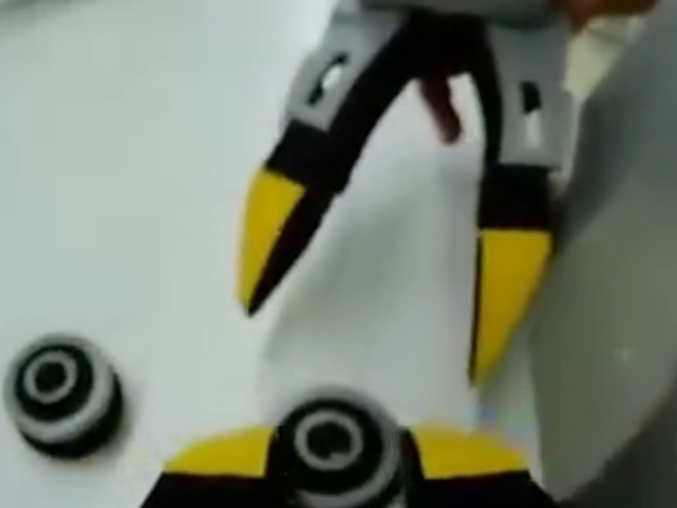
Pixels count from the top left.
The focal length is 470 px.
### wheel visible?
yes

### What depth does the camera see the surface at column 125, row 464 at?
13.5 cm

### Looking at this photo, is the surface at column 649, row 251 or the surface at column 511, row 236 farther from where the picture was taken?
the surface at column 649, row 251

